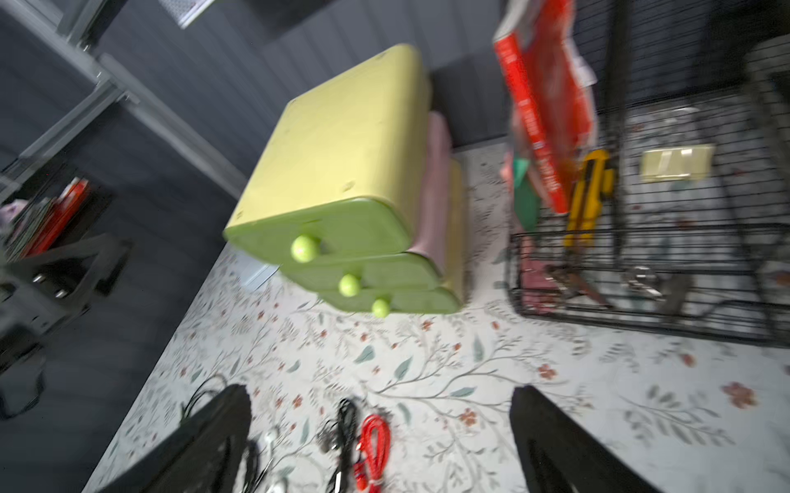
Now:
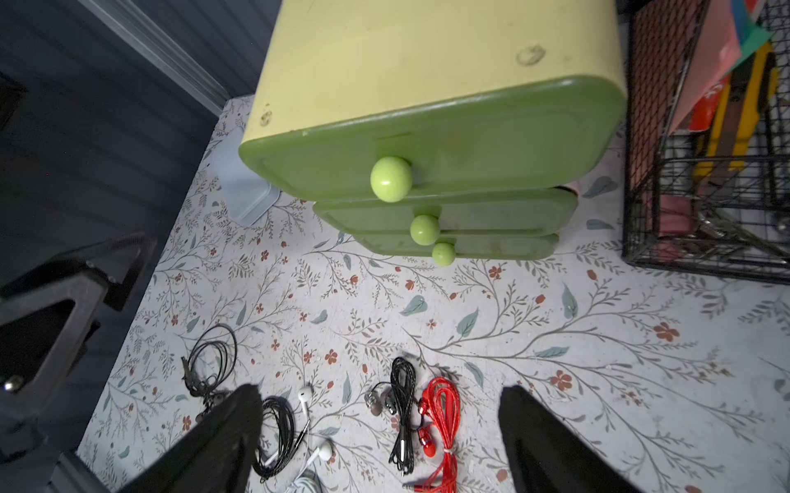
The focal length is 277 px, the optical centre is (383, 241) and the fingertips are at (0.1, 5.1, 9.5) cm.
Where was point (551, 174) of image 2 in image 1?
[391, 244]
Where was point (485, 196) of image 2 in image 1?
[373, 260]
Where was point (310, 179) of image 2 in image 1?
[267, 250]
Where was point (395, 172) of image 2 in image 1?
[306, 244]
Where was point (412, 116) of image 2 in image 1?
[300, 214]
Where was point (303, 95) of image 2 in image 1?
[259, 202]
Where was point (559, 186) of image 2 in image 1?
[405, 251]
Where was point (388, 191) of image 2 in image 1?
[303, 255]
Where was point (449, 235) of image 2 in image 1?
[374, 291]
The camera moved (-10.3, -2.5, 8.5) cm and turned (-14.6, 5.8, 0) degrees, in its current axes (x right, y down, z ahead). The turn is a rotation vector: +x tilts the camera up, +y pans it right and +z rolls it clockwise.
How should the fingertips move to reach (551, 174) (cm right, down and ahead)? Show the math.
Match in image 1: (391, 244)
Lens distortion: small
With the camera's turn undone = (391, 244) rotated by (14.6, -5.8, 0) degrees = (363, 172)
Parallax in x = 363 - 551 = -188 px
Pixels from centre = 363 - 383 = -20 px
Depth = (focal length × move right - pixels from centre × move ahead) / parallax = (277 × (-10.3) - (-20) × 8.5) / (-188) = (-2853.1 - (-170)) / (-188) = -2683.1 / (-188) = 14.3 cm
Right of the camera ≈ 8.7 cm
Down from the camera ≈ -3.2 cm
From the fingertips = (right, down, depth) - fingertips = (8.7, -3.2, 14.3) - (0.1, 5.1, 9.5) = (8.6, -8.3, 4.8) cm
If I closed now, would that point be between the fingertips? no
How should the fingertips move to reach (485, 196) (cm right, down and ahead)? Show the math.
Match in image 1: (373, 260)
Lens distortion: small
With the camera's turn undone = (373, 260) rotated by (14.6, -5.8, 0) degrees = (344, 189)
Parallax in x = 344 - 485 = -141 px
Pixels from centre = 344 - 383 = -39 px
Depth = (focal length × move right - pixels from centre × move ahead) / parallax = (277 × (-10.3) - (-39) × 8.5) / (-141) = (-2853.1 - (-331.5)) / (-141) = -2521.6 / (-141) = 17.9 cm
Right of the camera ≈ 6.6 cm
Down from the camera ≈ -2.7 cm
From the fingertips = (right, down, depth) - fingertips = (6.6, -2.7, 17.9) - (0.1, 5.1, 9.5) = (6.5, -7.8, 8.4) cm
If I closed now, would that point be between the fingertips? no
